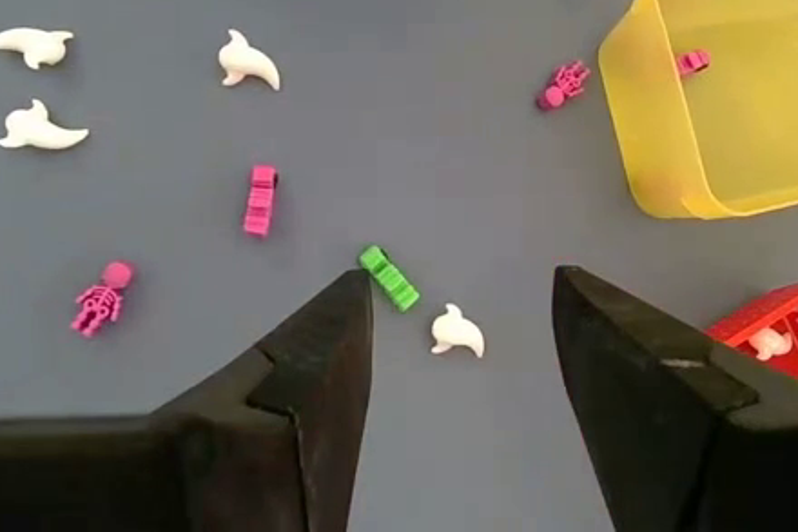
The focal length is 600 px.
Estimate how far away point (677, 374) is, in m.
0.067
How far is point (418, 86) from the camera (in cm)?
31.7
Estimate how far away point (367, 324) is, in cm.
9.5
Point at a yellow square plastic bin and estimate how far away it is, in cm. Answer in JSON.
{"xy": [788, 80], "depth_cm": 37.1}
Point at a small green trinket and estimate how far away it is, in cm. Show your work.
Pixel: (390, 278)
Edge pixels: (364, 248), (413, 307)
Size in the image = sqrt((413 - 364)^2 + (307 - 248)^2) = 77 px
Physical size ≈ 3.7 cm
Depth = focal length * physical size / size in the image = 600 * 3.7 / 77 = 28.8 cm
